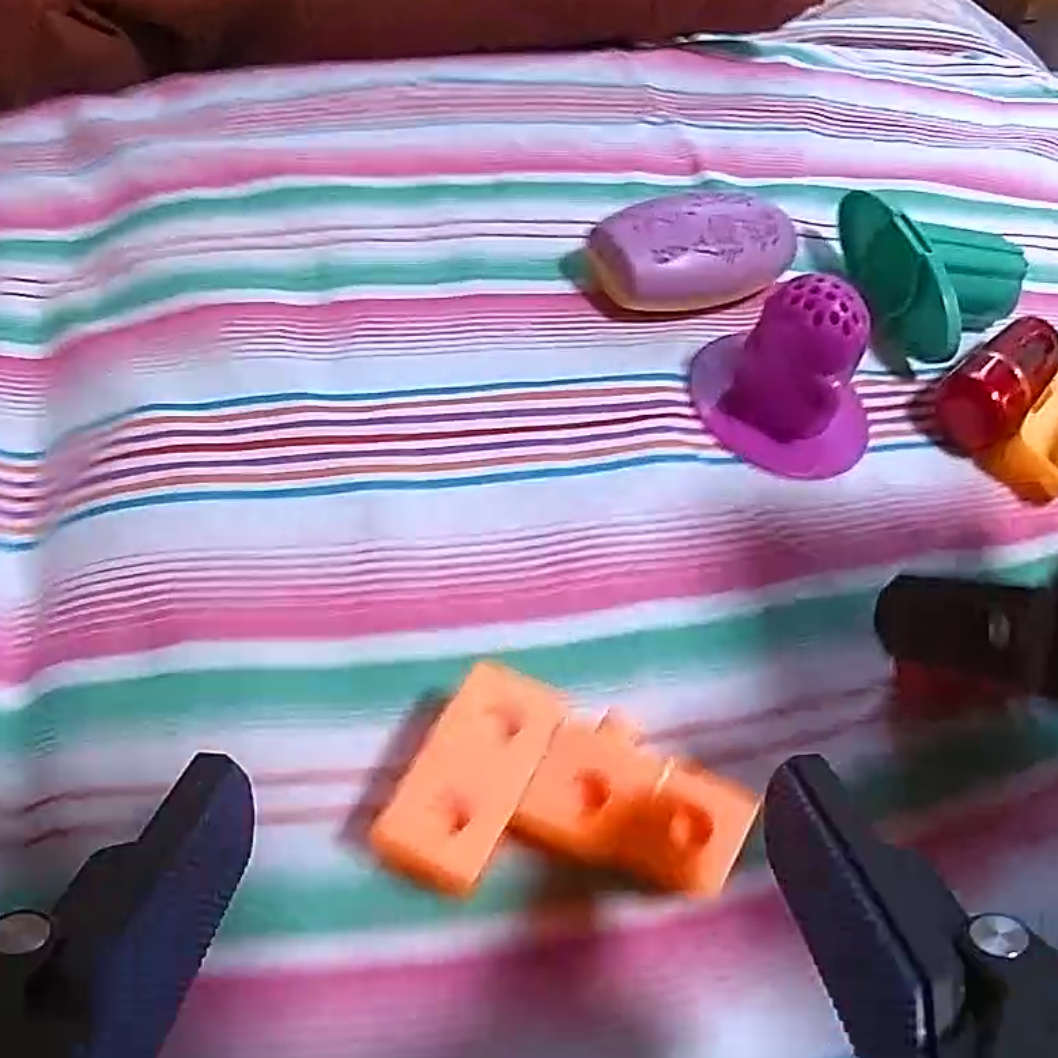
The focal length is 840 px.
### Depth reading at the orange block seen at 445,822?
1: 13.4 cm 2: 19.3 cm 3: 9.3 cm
1: 13.4 cm

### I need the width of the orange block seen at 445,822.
1.9 cm

